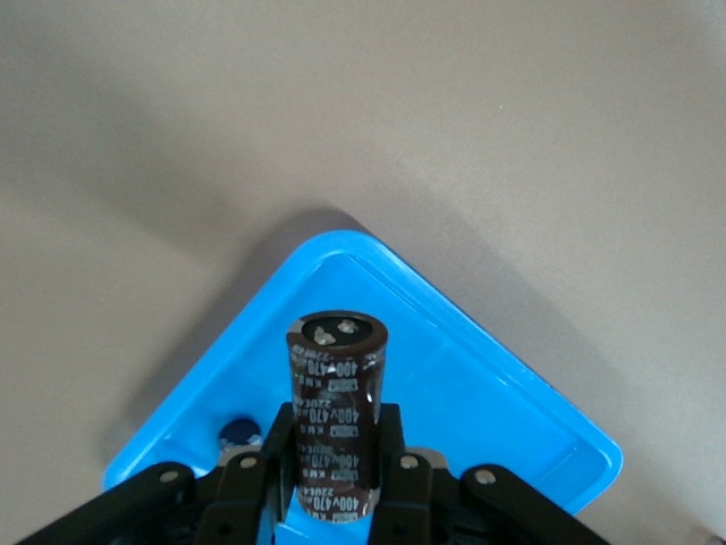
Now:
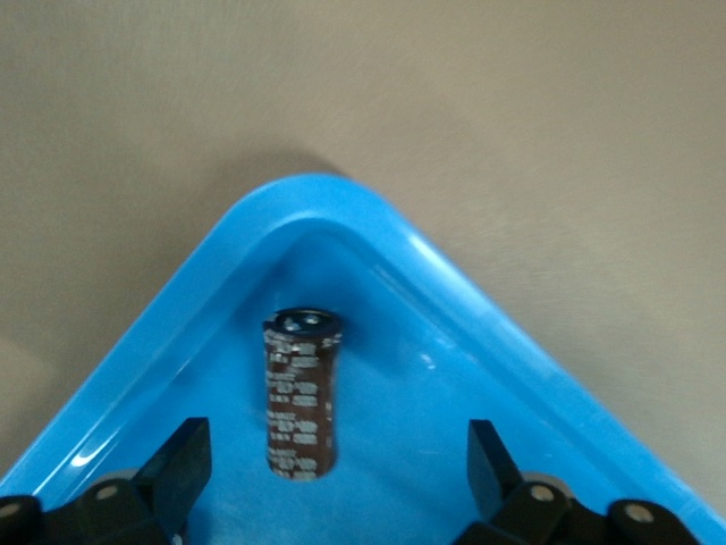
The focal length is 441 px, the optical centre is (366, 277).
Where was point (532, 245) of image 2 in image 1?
[467, 254]
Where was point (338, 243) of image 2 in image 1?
[351, 258]
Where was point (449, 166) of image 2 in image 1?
[416, 210]
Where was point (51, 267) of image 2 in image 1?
[175, 279]
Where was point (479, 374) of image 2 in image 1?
[437, 332]
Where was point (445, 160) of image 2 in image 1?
[414, 207]
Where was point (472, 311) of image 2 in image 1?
[430, 298]
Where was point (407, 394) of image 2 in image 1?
[393, 346]
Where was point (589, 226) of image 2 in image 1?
[501, 242]
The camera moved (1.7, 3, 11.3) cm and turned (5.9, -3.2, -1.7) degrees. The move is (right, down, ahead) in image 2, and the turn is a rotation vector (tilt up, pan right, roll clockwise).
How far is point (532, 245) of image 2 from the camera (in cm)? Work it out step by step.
In image 1: (467, 254)
Lens distortion: small
Corrected for the turn = (467, 254) rotated by (-5.9, 3.2, 1.7) degrees = (493, 303)
Shift in y = 303 - 245 = 58 px
Pixels from centre = 303 - 277 = 26 px
Depth = (focal length * move down - pixels from centre * move ahead) / shift = (441 * 3 - 26 * 11.3) / 58 = (1323 - 293.8) / 58 = 1029.2 / 58 = 17.7 cm
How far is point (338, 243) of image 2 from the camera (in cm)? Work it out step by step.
In image 1: (351, 258)
Lens distortion: small
Corrected for the turn = (351, 258) rotated by (-5.9, 3.2, 1.7) degrees = (376, 303)
Shift in y = 303 - 243 = 60 px
Pixels from centre = 303 - 277 = 26 px
Depth = (focal length * move down - pixels from centre * move ahead) / shift = (441 * 3 - 26 * 11.3) / 60 = (1323 - 293.8) / 60 = 1029.2 / 60 = 17.2 cm
